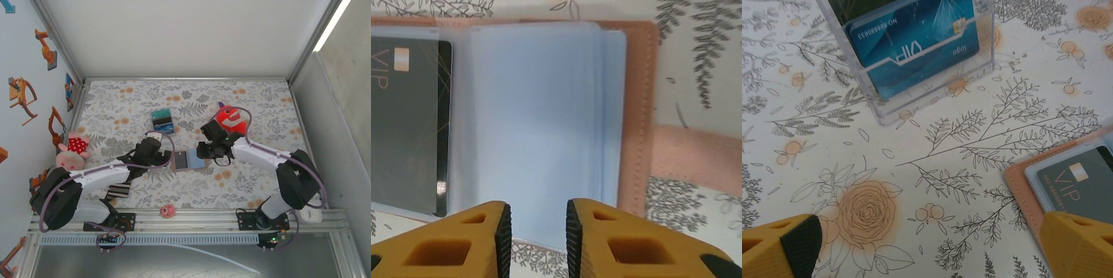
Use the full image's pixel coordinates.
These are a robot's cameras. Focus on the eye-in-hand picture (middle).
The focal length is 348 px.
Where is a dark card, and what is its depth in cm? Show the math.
Location: (404, 128)
Endpoints: (398, 213), (405, 38)
Apparent size = sqrt((405 - 398)**2 + (213 - 38)**2) = 175 px
Physical size ~ 8.9 cm
Distance = focal length * physical size / apparent size = 348 * 8.9 / 175 = 17.7 cm
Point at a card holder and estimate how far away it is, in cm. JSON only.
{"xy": [501, 118], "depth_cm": 15.3}
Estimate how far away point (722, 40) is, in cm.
13.1
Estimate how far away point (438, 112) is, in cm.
16.4
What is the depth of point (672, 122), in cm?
13.9
